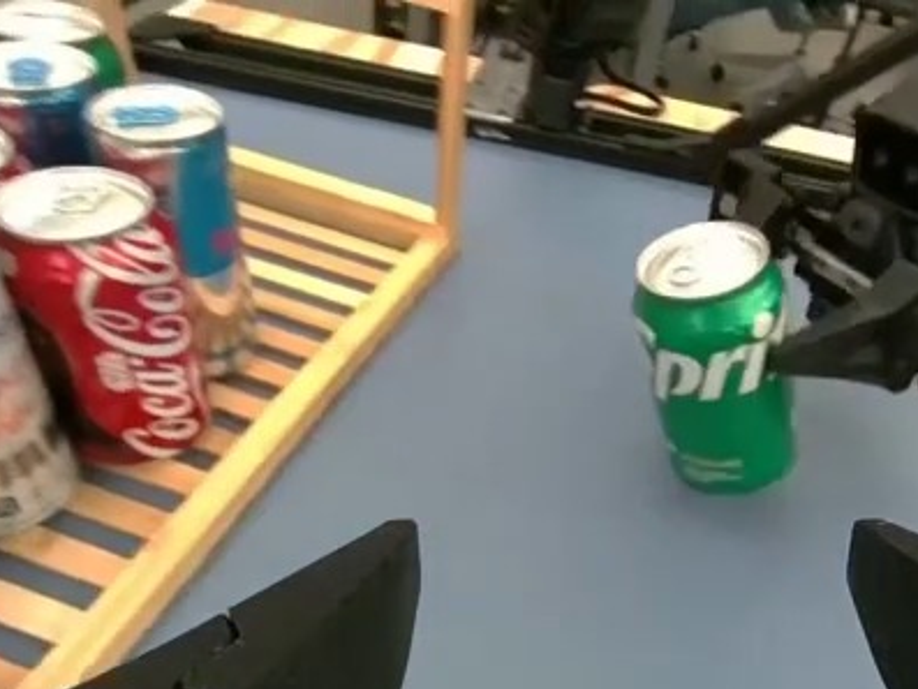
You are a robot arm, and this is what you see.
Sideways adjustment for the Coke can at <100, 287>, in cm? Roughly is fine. 19 cm to the left
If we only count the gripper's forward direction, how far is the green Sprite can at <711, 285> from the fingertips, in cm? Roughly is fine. 21 cm
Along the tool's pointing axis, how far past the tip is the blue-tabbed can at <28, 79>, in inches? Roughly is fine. 10 in
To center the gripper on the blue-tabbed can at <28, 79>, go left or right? left
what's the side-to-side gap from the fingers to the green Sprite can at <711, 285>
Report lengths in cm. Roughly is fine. 5 cm to the right
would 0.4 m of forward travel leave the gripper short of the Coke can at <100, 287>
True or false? false
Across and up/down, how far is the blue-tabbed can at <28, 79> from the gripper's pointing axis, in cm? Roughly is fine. 24 cm to the left, 9 cm up
